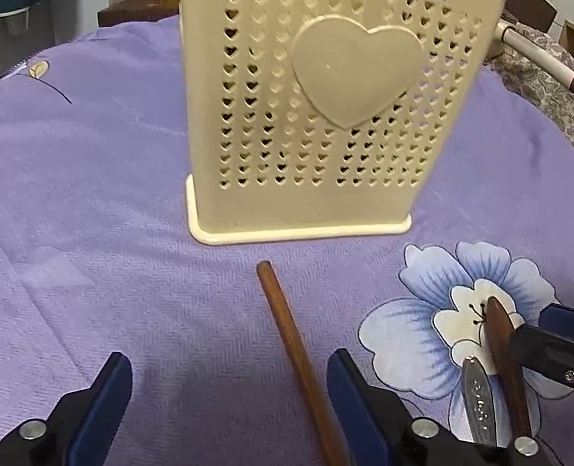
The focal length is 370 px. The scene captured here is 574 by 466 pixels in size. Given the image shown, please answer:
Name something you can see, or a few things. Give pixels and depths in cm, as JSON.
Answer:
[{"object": "long wooden-handled utensil", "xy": [310, 397], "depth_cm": 14.0}, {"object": "metal handle", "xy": [480, 408], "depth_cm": 14.6}, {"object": "cream perforated utensil holder", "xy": [328, 93], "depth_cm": 14.2}]

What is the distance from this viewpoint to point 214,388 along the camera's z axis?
5.42 inches

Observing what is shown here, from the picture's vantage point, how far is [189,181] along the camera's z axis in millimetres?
221

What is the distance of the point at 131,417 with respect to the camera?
0.122 metres

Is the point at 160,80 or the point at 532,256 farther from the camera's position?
the point at 160,80

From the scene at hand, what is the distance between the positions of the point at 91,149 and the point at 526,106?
52.2 centimetres

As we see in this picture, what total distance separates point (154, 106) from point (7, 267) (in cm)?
18.5

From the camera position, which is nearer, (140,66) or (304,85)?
(304,85)

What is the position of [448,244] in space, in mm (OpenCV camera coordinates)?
(103, 6, 220)

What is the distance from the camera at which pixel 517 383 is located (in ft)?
0.488

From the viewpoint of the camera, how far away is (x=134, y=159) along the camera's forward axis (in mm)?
233

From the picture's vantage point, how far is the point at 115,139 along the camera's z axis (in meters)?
0.248

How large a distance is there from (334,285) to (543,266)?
164 mm

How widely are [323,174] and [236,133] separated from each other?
0.049 m

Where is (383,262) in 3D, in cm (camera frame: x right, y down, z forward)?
(5.4, 1.5, 20.2)

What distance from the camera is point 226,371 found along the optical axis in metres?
0.144

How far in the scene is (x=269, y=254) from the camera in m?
0.192

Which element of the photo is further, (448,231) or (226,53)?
(448,231)
